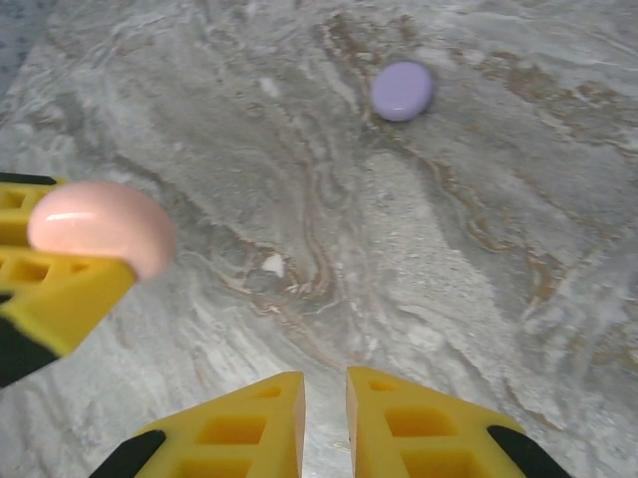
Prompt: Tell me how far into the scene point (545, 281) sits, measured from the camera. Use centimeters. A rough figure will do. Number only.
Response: 25

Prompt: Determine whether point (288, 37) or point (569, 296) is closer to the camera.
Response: point (569, 296)

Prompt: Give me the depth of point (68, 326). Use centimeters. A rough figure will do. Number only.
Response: 13

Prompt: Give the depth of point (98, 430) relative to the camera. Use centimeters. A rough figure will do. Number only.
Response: 35

